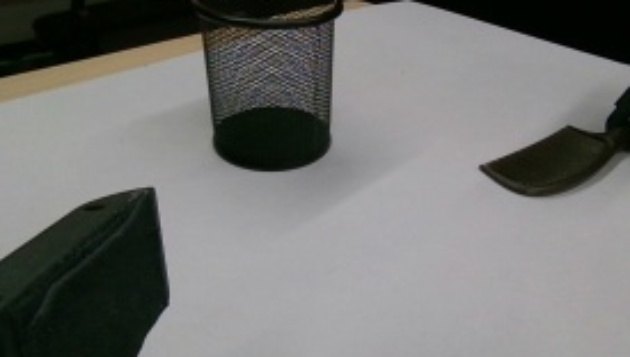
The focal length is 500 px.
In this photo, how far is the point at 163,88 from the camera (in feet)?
1.433

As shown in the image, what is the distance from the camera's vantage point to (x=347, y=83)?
45.9cm

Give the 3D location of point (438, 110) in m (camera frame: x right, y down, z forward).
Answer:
(0.106, -0.058, 0.417)

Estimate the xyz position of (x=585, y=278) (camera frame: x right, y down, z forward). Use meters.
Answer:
(0.147, 0.054, 0.253)

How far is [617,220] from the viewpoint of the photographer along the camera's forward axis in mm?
295

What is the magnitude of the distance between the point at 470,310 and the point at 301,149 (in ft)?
0.508

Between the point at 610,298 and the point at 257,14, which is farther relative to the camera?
the point at 257,14

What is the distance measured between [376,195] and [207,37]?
0.454ft

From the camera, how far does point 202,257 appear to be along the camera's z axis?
0.267 meters

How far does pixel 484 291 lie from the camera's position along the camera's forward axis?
24.6 cm

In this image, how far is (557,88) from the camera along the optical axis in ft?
1.534

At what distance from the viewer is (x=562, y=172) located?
0.333 meters

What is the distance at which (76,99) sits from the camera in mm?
415

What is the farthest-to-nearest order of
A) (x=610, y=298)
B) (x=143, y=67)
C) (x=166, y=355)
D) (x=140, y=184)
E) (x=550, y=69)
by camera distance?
(x=550, y=69) → (x=143, y=67) → (x=140, y=184) → (x=610, y=298) → (x=166, y=355)

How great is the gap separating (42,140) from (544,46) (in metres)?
0.518

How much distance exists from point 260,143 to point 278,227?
65 millimetres

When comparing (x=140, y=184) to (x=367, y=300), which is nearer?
(x=367, y=300)

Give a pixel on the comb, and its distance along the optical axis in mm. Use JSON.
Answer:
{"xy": [553, 161], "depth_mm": 345}
